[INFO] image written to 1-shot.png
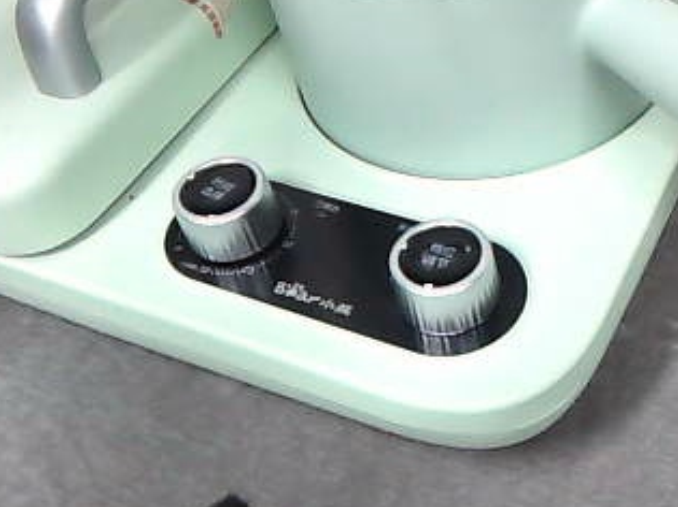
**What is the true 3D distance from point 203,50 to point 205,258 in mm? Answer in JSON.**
{"answer_mm": 97}

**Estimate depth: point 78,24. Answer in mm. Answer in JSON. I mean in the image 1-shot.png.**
{"answer_mm": 360}

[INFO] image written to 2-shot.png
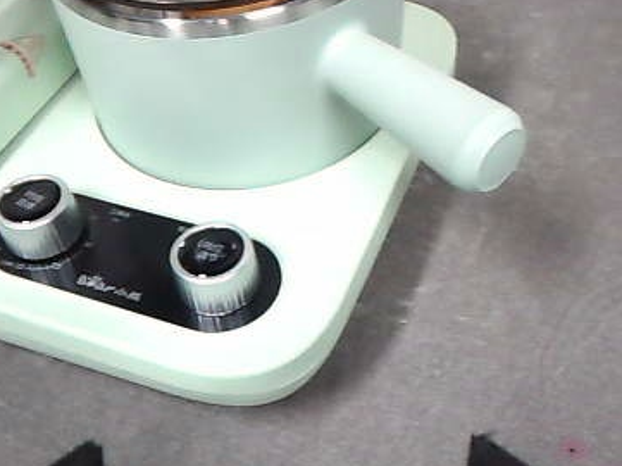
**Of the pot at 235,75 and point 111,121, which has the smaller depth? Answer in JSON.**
{"answer": "pot at 235,75"}

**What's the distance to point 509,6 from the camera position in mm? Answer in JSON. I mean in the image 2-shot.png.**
{"answer_mm": 532}

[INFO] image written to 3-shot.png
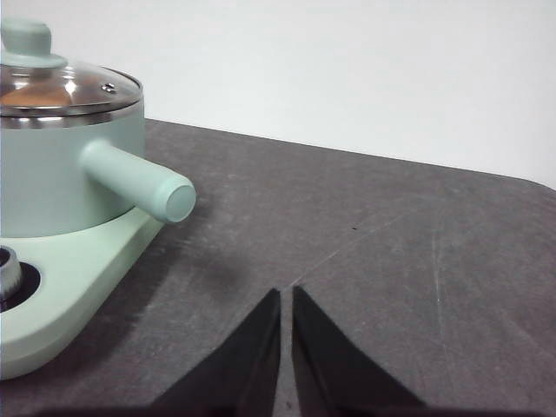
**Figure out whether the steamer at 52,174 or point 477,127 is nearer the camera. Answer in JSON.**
{"answer": "steamer at 52,174"}

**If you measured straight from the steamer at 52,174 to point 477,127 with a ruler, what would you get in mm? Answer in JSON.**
{"answer_mm": 656}

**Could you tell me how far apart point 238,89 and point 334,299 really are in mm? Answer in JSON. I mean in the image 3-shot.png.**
{"answer_mm": 476}

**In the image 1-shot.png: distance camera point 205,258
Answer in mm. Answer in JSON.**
{"answer_mm": 347}

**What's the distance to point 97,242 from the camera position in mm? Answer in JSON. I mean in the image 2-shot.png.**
{"answer_mm": 334}

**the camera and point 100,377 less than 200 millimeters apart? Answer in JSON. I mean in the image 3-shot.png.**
{"answer": false}

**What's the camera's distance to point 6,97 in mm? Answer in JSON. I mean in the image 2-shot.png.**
{"answer_mm": 372}

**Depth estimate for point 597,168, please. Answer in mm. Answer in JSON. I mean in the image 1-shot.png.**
{"answer_mm": 339}

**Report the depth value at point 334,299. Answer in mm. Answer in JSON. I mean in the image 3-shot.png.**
{"answer_mm": 349}

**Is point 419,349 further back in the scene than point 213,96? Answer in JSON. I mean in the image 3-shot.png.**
{"answer": false}

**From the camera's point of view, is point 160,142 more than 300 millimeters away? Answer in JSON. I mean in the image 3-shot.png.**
{"answer": true}

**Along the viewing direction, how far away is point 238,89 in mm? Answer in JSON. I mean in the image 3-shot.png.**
{"answer_mm": 702}

